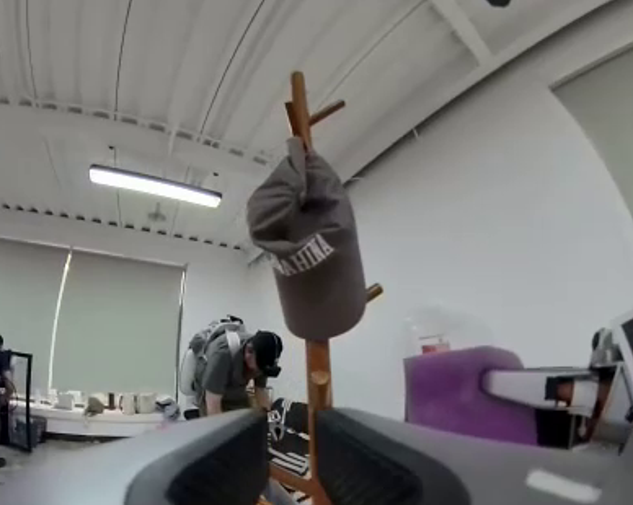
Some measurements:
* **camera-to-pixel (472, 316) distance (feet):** 4
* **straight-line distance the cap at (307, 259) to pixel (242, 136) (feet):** 7
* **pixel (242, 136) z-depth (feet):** 7
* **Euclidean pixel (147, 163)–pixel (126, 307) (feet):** 6
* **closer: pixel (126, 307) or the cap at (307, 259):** cap at (307, 259)
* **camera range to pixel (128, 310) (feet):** 9
